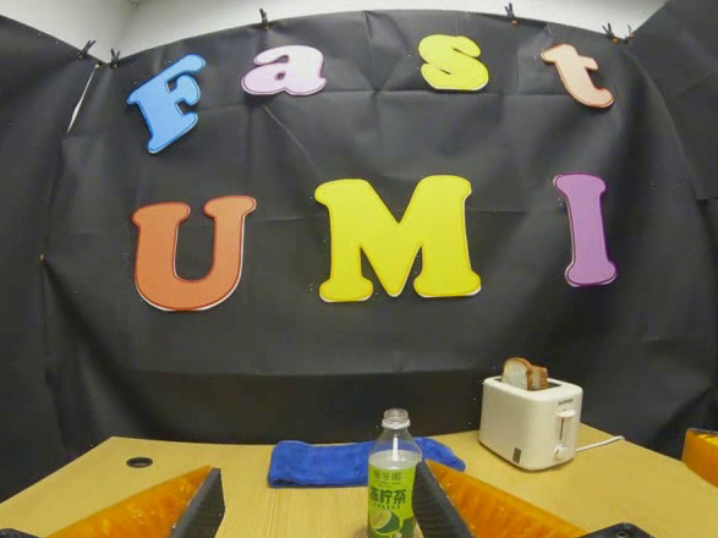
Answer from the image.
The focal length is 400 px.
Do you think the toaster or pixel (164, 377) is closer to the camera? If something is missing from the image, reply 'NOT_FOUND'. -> The toaster
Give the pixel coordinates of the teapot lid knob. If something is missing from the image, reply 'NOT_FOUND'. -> NOT_FOUND
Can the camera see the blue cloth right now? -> Yes
